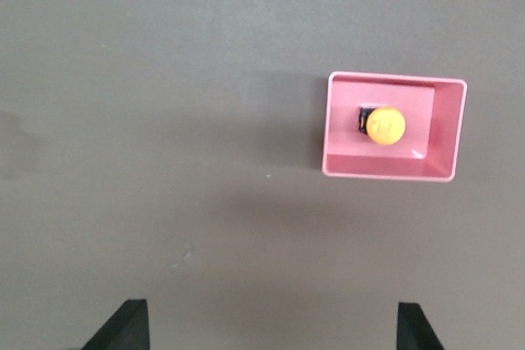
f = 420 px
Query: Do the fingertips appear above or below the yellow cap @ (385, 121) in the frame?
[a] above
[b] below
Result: [b] below
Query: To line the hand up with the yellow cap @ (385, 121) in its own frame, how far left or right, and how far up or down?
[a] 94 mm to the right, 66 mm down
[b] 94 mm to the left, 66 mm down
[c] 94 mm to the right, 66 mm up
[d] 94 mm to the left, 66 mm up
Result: [c] 94 mm to the right, 66 mm up
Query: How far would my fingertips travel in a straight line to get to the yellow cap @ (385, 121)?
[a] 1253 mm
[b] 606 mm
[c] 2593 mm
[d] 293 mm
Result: [d] 293 mm
